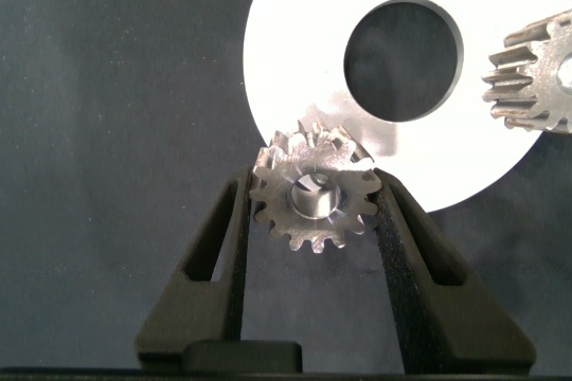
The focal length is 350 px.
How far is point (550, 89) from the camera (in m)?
0.11
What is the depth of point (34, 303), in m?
0.20
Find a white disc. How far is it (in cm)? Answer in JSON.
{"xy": [449, 151], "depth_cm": 15.6}
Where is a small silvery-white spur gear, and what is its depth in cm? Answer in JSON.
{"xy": [316, 175], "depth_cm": 11.2}
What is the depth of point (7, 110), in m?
0.17
